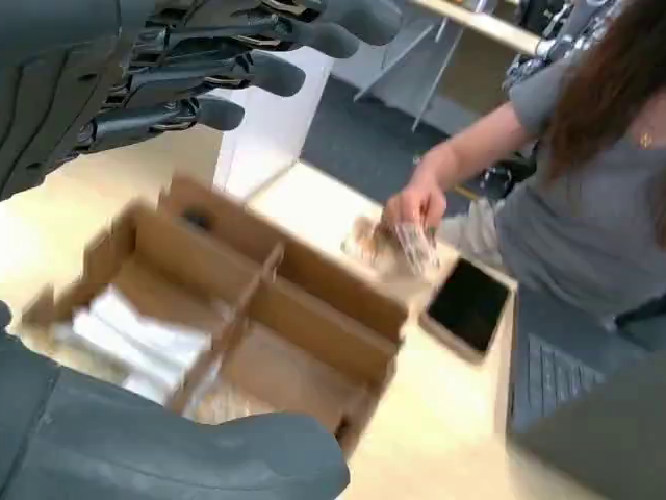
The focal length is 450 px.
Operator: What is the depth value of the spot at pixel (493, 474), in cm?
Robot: Approx. 37.6 cm
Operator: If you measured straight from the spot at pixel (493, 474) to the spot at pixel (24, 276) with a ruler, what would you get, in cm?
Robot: Approx. 41.6 cm
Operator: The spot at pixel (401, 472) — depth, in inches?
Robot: Approx. 13.7 in
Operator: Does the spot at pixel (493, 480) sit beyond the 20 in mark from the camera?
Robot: No
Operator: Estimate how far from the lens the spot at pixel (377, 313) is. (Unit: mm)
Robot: Approx. 332 mm
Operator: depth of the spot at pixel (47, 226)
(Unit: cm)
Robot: Approx. 38.7 cm
